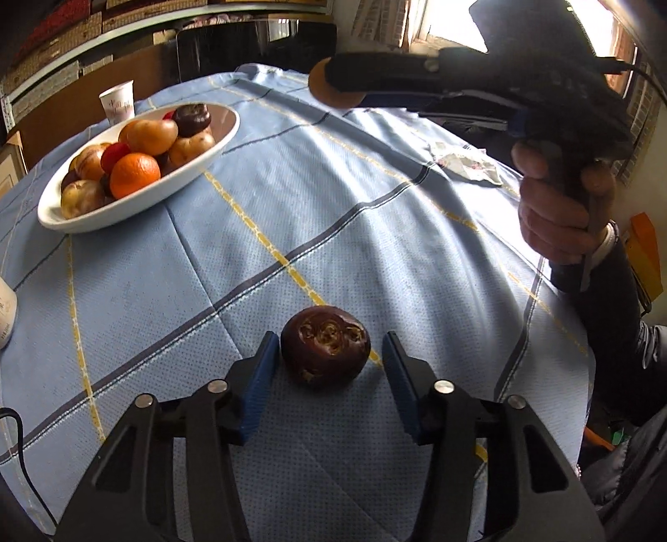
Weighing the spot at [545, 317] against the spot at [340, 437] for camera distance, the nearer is the spot at [340, 437].
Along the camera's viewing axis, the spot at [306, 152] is 25 centimeters out.
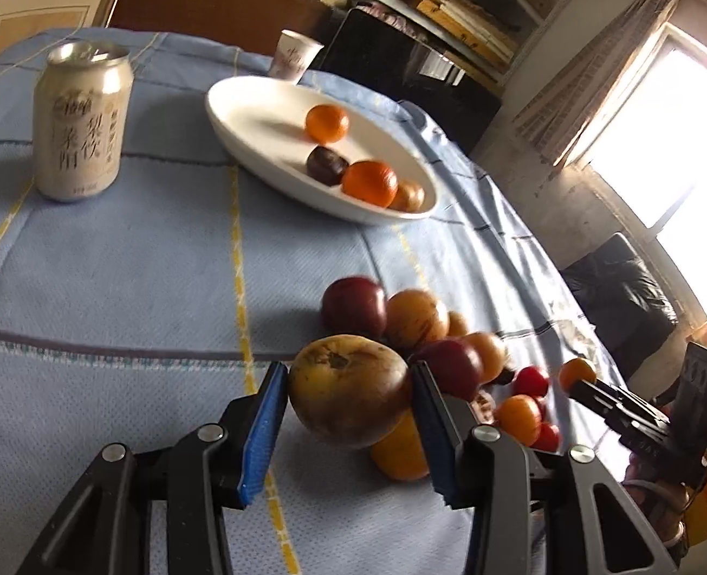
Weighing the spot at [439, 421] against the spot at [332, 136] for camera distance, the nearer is the spot at [439, 421].
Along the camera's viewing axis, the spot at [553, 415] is 26 centimeters out.
